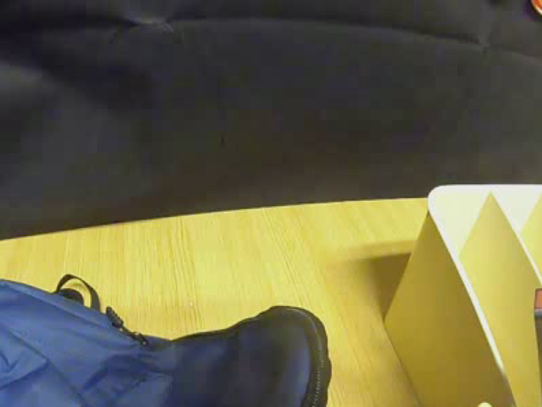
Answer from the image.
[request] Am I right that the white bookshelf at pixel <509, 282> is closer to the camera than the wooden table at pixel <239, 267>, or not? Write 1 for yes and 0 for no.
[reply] 1
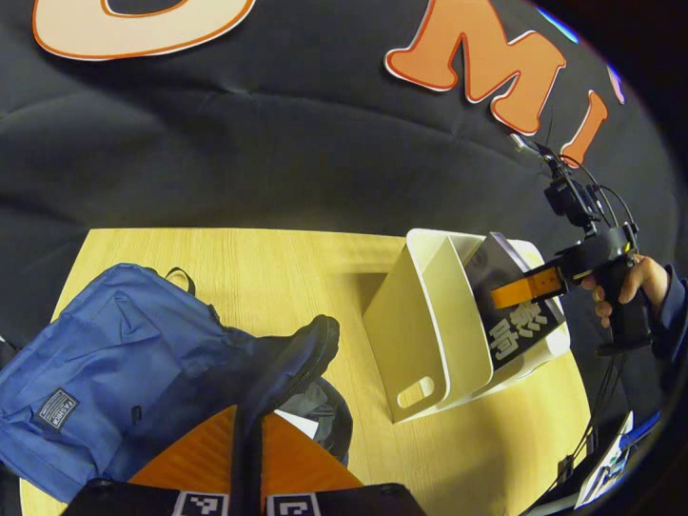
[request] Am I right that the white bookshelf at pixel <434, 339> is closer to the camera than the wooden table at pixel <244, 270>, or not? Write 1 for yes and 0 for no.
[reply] 1
